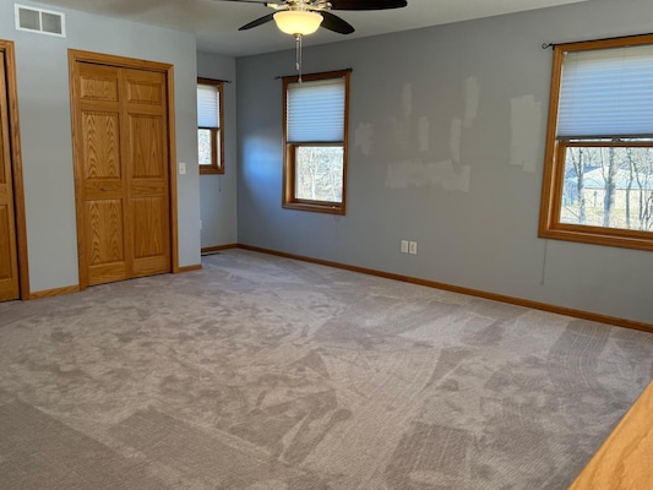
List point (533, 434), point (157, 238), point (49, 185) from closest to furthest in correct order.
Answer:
point (533, 434), point (49, 185), point (157, 238)

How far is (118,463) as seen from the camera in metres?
2.21

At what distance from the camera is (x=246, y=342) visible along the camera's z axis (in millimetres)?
3633

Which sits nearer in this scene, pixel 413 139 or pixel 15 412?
pixel 15 412

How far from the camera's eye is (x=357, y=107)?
5663mm

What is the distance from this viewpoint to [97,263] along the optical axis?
5.04m

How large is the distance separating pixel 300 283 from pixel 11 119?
3.00 metres

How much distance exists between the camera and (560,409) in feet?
9.23

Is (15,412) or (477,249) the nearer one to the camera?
(15,412)

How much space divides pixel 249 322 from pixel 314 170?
281cm

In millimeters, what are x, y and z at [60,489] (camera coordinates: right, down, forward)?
(-1053, 967, 2029)

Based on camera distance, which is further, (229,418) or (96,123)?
(96,123)

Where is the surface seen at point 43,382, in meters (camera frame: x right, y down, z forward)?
(-1.63, 0.79, 2.93)

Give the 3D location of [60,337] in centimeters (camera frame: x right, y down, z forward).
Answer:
(-190, 66, 365)

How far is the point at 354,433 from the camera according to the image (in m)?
2.51

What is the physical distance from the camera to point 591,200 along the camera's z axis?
4.39 m

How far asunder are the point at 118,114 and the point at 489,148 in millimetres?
3561

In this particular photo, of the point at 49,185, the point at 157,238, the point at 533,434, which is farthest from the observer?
the point at 157,238

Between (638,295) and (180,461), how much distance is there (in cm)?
366

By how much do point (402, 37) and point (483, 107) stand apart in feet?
3.81

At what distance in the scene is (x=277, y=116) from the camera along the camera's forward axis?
6.49m

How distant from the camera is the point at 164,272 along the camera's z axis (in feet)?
18.5

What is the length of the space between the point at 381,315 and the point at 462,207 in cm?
143
